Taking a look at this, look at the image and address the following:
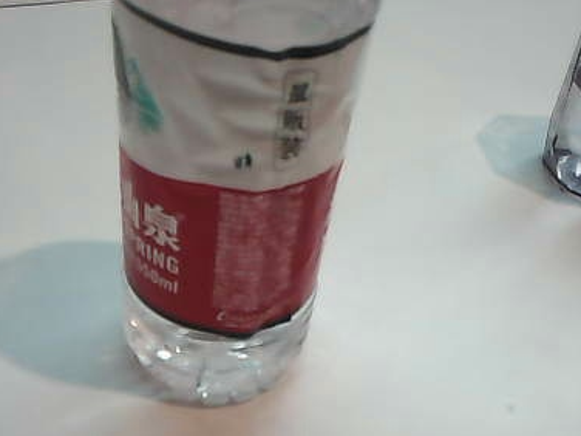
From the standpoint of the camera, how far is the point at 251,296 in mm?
193

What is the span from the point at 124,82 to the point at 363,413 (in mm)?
134

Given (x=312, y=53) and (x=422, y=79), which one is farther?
(x=422, y=79)

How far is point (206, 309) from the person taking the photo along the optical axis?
0.197 metres

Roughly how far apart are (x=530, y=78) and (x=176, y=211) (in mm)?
336

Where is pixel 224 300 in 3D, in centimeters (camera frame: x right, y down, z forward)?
(-1.8, 2.3, 19.4)

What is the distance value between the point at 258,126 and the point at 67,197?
0.549ft

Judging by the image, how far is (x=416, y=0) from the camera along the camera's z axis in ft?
1.708

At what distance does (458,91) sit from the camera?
0.422 meters

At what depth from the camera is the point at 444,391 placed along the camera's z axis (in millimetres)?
246

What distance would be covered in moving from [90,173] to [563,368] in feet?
0.701

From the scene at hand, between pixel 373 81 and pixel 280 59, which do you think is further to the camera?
pixel 373 81

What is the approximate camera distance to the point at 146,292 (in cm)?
20.5

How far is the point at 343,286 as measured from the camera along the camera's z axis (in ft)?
0.922

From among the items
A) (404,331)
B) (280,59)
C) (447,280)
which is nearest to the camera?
(280,59)

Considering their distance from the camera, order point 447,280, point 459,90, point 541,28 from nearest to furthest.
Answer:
point 447,280
point 459,90
point 541,28

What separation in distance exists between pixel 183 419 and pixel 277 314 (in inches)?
2.00

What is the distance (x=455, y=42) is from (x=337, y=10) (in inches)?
13.69

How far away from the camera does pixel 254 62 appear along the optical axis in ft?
0.490

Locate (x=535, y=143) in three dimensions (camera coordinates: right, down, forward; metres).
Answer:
(0.134, -0.041, 0.387)

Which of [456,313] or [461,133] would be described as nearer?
[456,313]

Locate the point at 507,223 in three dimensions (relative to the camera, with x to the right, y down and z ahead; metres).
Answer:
(0.102, 0.003, 0.328)

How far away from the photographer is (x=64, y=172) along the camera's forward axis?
0.314 metres
